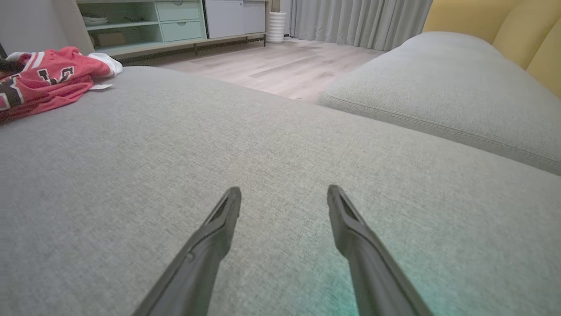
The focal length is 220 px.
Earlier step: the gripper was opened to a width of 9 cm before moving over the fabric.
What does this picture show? It shows a robot gripper's two dark fingers over a grey fabric surface, with a red garment, a cushion and a low cabinet in the room beyond.
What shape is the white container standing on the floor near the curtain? It is roughly cylindrical.
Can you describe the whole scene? Two dark gripper fingers reach over a wide grey fabric surface, with a crumpled red and white garment at the left and a grey cushion beside yellow upholstery at the right. In the background, a low cabinet with pale green and white fronts stands on a light wood-look floor near grey curtains.
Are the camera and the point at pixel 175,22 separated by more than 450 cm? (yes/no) no
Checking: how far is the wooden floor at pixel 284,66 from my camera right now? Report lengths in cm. ~202.5 cm
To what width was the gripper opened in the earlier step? The gripper was opened to 9 cm.
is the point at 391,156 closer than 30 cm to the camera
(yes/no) yes
